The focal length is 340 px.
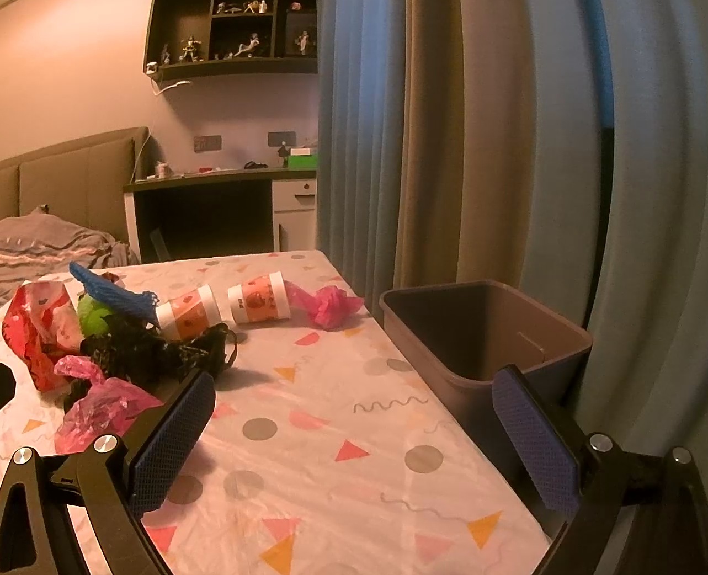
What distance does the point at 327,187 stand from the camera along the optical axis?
131.7cm

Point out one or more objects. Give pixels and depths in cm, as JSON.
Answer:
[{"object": "pink bag", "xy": [100, 409], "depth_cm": 19.5}, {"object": "grey bin", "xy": [486, 337], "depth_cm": 55.0}]

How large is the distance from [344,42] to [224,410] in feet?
3.717

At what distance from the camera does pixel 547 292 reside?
437 mm

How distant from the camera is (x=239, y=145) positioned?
72.35 inches

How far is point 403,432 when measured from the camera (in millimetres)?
285

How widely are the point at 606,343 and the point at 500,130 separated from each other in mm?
345

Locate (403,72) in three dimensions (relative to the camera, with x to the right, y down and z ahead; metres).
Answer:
(0.103, -0.447, 0.603)

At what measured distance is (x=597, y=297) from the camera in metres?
0.340

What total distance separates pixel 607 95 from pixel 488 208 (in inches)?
10.55

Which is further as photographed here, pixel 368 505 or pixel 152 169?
pixel 152 169

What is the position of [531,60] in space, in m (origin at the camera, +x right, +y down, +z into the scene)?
(0.265, -0.333, 0.371)

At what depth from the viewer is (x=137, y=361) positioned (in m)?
0.282

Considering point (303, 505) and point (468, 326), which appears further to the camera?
point (468, 326)

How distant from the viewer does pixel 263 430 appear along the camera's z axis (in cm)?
28.1

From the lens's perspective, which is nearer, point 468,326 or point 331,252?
point 468,326

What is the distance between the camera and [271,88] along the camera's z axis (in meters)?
1.756

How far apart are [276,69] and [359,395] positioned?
194.6cm
